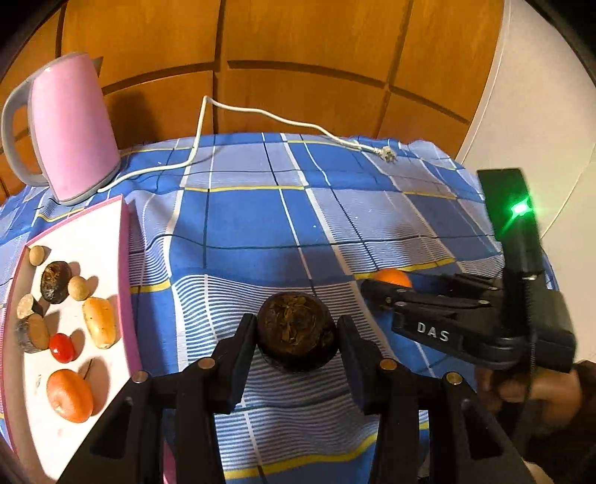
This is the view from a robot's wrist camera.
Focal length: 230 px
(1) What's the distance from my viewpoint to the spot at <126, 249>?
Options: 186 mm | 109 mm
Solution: 186 mm
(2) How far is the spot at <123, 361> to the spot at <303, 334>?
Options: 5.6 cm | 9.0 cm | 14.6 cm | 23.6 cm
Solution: 14.6 cm
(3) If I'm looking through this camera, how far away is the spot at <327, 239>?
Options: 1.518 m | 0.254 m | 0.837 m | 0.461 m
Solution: 0.254 m
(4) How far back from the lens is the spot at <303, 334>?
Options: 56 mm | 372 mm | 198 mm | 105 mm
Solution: 105 mm
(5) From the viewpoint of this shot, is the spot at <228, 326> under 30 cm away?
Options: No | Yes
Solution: Yes
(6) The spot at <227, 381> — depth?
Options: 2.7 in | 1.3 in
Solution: 2.7 in
